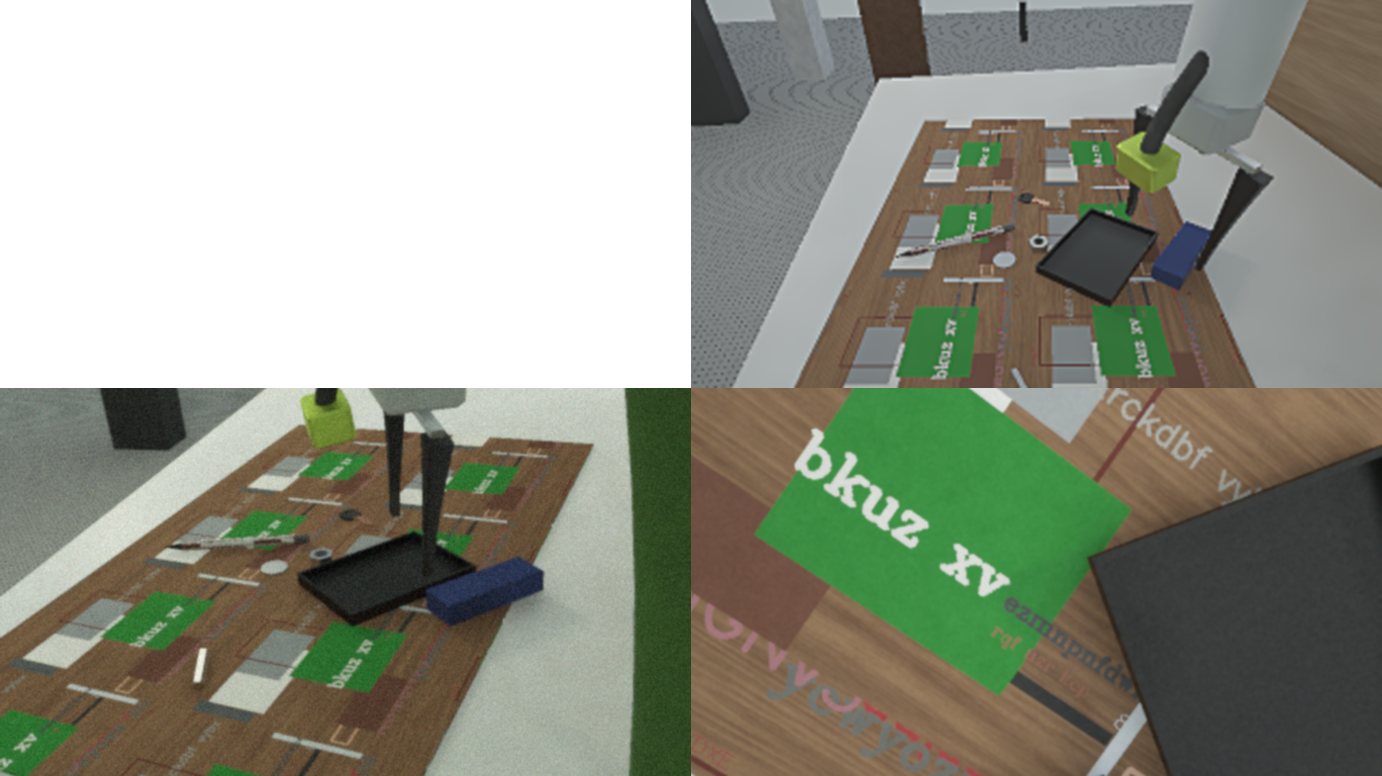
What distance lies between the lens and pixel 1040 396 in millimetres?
159

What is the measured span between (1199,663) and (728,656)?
125mm

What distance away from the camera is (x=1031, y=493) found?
160 millimetres

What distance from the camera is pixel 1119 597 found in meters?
0.160

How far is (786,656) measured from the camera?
0.160 m

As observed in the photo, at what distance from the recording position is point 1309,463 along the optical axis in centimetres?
16.4

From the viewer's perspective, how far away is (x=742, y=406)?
155mm

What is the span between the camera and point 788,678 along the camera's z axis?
16.0cm

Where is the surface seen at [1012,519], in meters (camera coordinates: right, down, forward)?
(-0.006, -0.016, 0.161)

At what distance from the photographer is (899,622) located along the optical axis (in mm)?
161

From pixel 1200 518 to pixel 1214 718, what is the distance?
2.22 inches

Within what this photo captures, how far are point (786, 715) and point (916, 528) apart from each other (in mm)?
61

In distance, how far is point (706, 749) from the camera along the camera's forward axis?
16.1 cm

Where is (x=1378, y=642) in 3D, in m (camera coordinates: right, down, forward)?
(0.098, 0.017, 0.165)

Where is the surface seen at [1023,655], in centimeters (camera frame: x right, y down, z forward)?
(-0.3, 2.0, 16.3)
